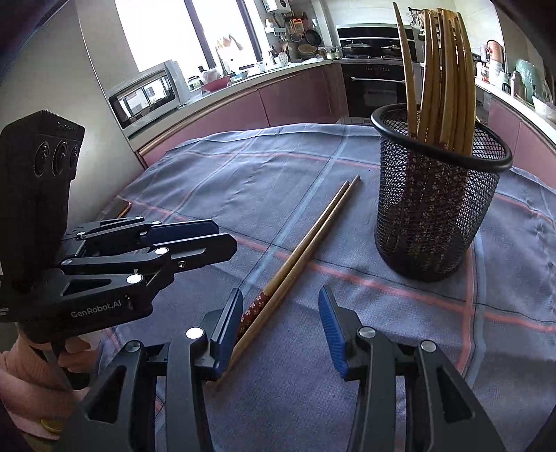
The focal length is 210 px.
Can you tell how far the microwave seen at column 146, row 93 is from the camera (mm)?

602 mm

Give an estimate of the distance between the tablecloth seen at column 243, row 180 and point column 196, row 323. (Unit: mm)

185 mm

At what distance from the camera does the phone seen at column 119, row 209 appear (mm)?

325 mm

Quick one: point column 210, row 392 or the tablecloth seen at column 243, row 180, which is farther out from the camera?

the tablecloth seen at column 243, row 180

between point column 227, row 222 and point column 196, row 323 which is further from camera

point column 227, row 222

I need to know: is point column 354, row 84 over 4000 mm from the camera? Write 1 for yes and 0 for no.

0

